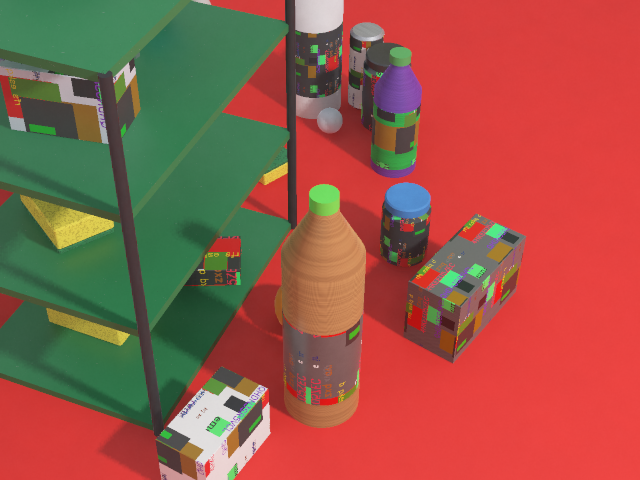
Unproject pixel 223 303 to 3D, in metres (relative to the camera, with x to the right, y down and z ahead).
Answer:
(-0.123, 0.081, 1.328)

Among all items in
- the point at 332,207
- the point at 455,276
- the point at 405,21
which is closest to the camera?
the point at 332,207

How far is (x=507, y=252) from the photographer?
1274 mm

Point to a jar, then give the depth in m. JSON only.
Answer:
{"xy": [405, 224], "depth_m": 1.339}

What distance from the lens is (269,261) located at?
1400 mm

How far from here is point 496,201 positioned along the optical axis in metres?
1.502

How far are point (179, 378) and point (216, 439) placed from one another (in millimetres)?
168

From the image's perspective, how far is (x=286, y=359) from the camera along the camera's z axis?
115.3 cm

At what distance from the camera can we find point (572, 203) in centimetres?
150.0

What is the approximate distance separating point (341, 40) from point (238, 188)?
17.21 inches

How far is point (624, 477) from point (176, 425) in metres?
0.494

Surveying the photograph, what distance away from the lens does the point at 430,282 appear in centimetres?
123.3

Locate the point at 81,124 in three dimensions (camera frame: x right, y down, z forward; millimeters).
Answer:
(-240, -116, 1046)

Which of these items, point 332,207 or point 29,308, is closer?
point 332,207

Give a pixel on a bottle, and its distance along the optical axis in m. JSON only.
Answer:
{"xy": [396, 117], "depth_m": 1.468}

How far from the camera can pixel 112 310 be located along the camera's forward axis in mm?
1099

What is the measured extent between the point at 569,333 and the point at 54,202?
666 millimetres

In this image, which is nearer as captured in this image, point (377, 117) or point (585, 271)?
point (585, 271)

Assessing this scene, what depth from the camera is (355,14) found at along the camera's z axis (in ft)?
6.229
